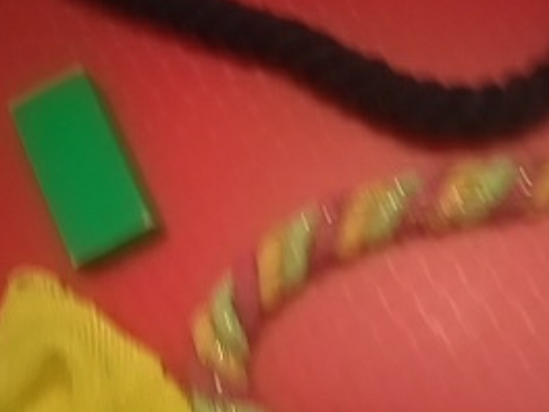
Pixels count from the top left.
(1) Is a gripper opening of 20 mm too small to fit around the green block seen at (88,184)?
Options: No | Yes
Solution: Yes
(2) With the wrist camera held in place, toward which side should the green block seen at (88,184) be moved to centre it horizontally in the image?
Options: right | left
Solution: right
